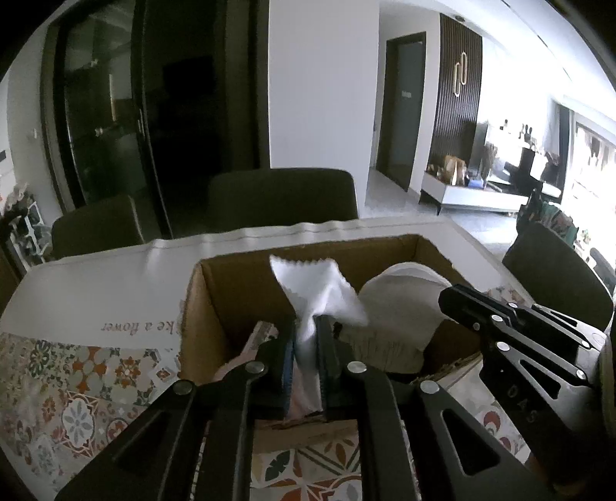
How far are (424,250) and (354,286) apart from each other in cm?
8.7

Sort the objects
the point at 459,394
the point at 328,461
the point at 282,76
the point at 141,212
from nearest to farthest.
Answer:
the point at 328,461
the point at 459,394
the point at 282,76
the point at 141,212

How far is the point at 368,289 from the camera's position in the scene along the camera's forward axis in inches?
6.49

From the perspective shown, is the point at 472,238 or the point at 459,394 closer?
the point at 459,394

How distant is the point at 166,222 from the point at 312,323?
1.626 meters

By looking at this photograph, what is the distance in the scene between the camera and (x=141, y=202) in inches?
50.00

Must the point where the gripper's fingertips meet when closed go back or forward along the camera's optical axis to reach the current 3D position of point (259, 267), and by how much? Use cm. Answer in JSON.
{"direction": "forward", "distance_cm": 8.3}

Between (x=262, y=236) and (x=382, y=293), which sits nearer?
(x=382, y=293)

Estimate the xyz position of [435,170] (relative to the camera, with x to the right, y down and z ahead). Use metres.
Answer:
(1.362, -0.954, 2.076)

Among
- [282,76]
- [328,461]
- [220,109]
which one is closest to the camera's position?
[328,461]

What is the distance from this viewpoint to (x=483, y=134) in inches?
76.41

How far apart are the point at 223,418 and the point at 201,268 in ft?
0.539

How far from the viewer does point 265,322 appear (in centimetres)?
25.1

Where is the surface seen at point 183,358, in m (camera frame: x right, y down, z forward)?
(-0.075, 0.059, 0.123)

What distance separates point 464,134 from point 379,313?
292.3 cm

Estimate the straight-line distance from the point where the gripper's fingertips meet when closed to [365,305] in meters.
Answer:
0.053

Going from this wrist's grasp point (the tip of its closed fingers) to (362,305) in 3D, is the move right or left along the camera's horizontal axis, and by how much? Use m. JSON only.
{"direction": "right", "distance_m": 0.040}

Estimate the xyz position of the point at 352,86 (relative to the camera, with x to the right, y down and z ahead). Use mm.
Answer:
(254, -947, 1000)

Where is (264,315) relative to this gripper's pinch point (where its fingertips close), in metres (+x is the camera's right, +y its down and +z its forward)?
(-0.045, 0.024, 0.125)

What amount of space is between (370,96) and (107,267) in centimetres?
140.4

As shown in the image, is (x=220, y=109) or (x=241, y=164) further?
(x=241, y=164)

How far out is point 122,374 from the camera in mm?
236

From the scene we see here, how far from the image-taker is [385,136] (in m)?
2.979

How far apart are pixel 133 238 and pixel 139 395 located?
43.5 cm

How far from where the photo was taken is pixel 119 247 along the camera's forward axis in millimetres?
493

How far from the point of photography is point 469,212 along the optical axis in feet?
7.588

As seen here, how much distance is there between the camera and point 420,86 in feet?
6.289
